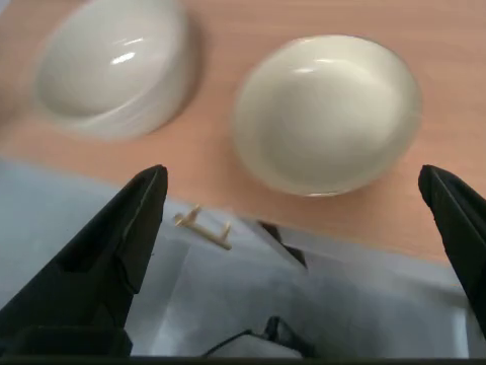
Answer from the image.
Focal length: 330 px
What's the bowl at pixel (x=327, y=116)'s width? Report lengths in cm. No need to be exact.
15 cm
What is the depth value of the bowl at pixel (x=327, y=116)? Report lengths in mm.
285 mm
